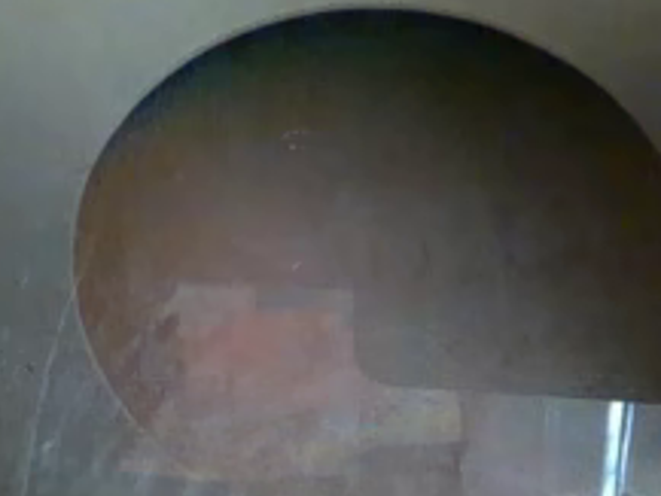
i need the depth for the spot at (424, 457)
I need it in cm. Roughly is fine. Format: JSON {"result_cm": 8}
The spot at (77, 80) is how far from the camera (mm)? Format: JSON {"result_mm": 67}
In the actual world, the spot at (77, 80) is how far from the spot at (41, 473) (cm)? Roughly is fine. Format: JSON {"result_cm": 4}
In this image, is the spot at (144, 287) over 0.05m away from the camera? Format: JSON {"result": true}
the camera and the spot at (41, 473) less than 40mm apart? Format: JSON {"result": false}
